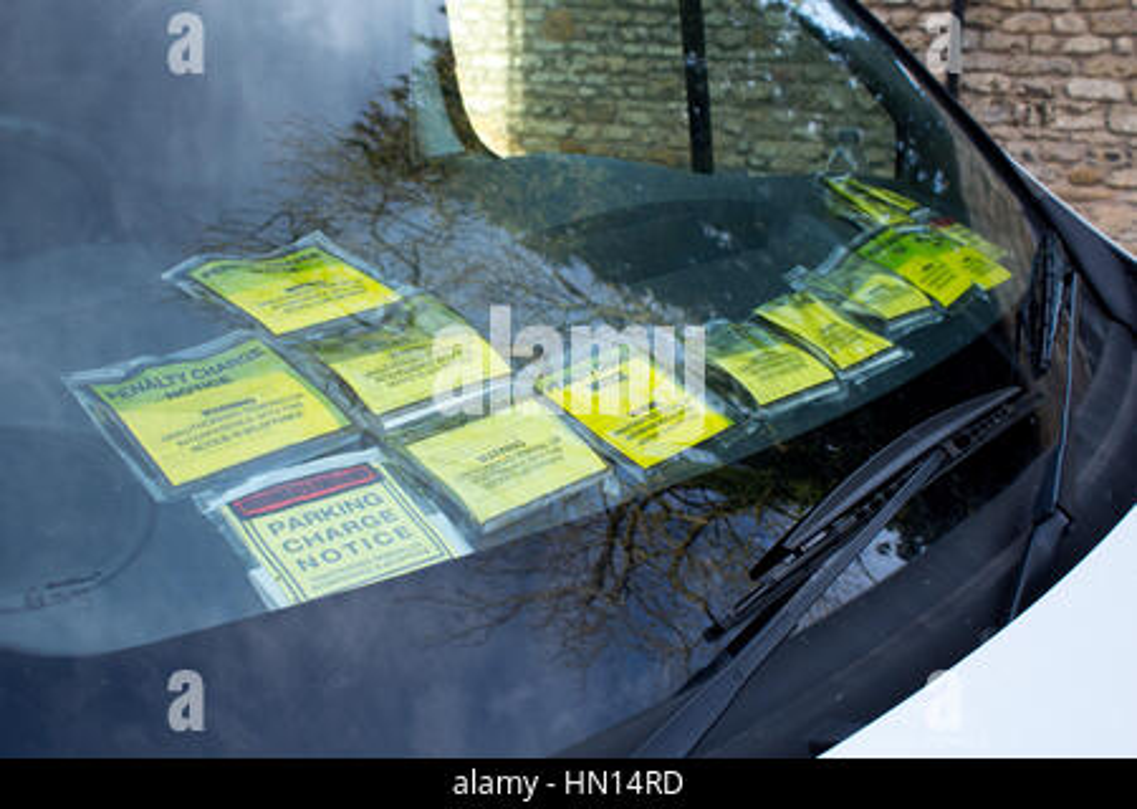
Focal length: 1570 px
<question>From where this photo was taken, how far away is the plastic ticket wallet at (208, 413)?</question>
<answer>Roughly 95.1cm from the viewpoint.</answer>
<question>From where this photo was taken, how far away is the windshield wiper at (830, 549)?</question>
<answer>Roughly 94.9cm from the viewpoint.</answer>
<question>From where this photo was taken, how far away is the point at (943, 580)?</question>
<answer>Roughly 97.6cm from the viewpoint.</answer>
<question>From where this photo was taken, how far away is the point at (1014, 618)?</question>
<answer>Roughly 93.7cm from the viewpoint.</answer>
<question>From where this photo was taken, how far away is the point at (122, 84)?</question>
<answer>Roughly 110.2cm from the viewpoint.</answer>
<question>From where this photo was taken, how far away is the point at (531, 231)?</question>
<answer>Roughly 116.0cm from the viewpoint.</answer>
